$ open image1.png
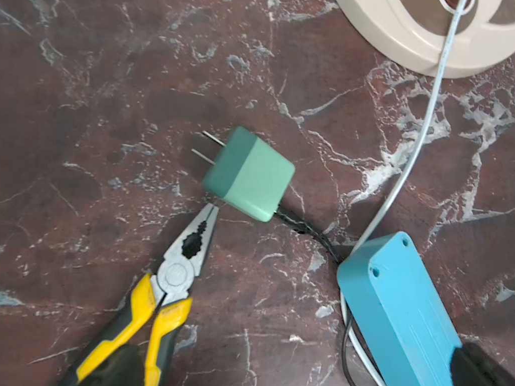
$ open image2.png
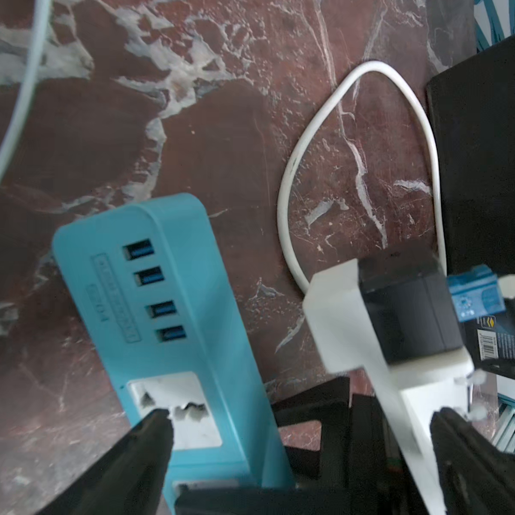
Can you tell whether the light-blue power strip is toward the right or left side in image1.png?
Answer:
right
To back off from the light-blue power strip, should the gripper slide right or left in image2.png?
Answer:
right
